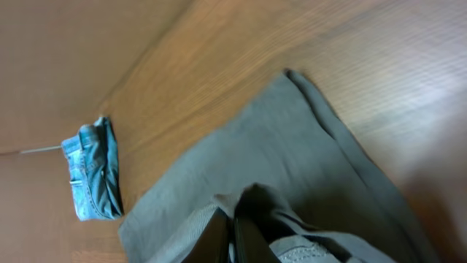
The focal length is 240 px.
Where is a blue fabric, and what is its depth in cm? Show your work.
Position in the image: (90, 148)
Endpoints: (85, 125), (104, 219)
Size in pixels = sqrt((104 - 85)^2 + (219 - 125)^2) = 96 px
Actual size: about 21.5 cm
Depth = focal length * actual size / size in pixels = 240 * 21.5 / 96 = 53.8 cm
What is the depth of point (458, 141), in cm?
16.9
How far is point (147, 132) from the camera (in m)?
0.459
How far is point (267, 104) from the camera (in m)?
0.277
